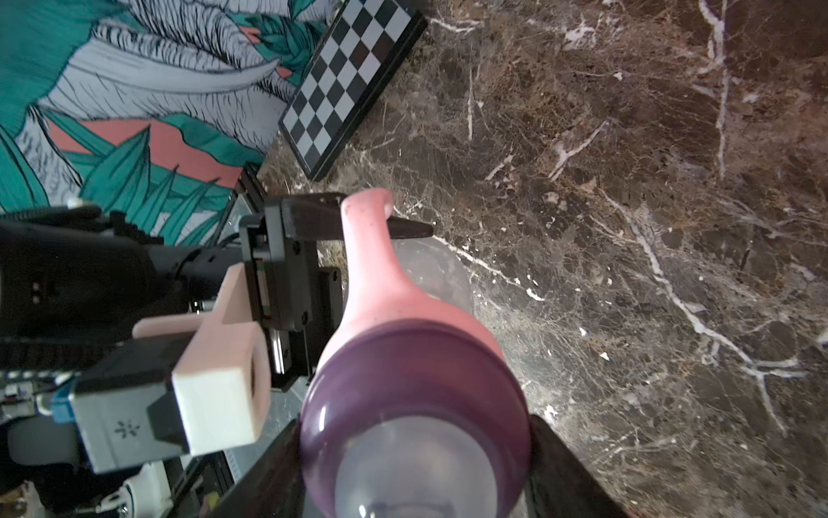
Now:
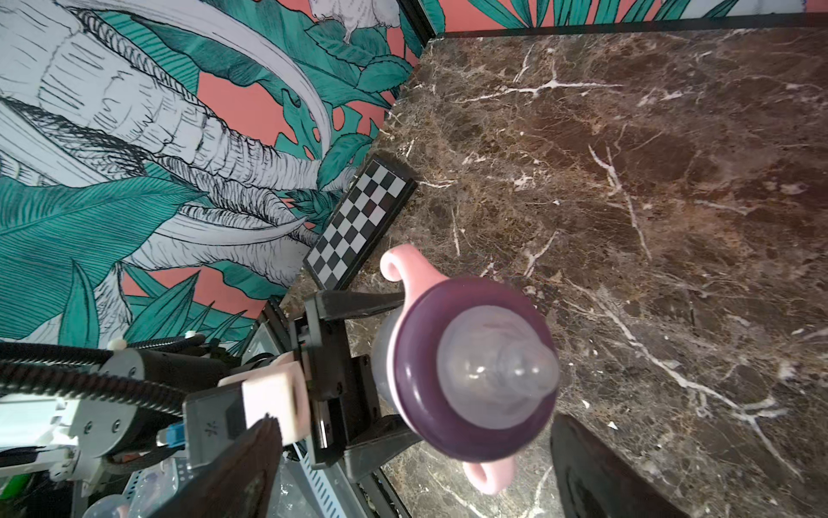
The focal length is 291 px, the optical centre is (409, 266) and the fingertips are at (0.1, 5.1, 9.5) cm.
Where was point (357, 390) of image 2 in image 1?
[321, 308]
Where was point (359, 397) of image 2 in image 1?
[323, 316]
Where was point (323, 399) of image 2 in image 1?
[283, 329]
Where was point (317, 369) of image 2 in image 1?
[277, 293]
